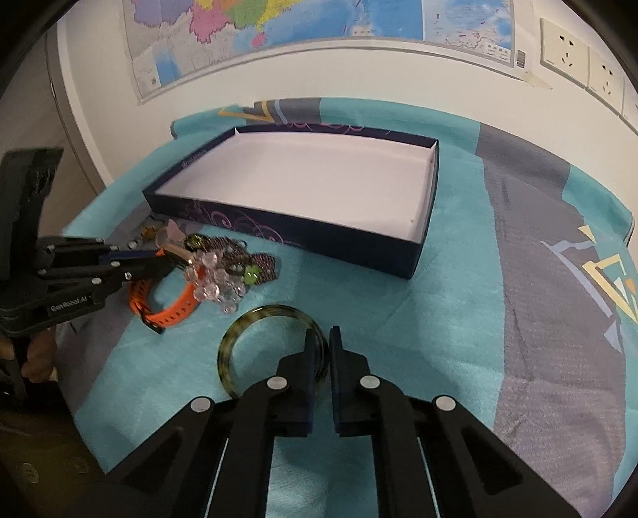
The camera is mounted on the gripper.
Query: Is pixel x=159, y=326 located more distant from the camera compared to pixel x=398, y=194? Answer yes or no.
Result: no
Query: Is pixel x=136, y=126 located more distant from the camera compared to pixel x=352, y=372? Answer yes or no.
Result: yes
Query: Is pixel x=308, y=149 located more distant from the camera compared to pixel x=260, y=395? Answer yes or no.
Result: yes
Query: From where this photo was taken, how far away is pixel x=188, y=429? Reply in plain English.
Result: From the lens, pixel x=188, y=429 is about 5.0 cm away.
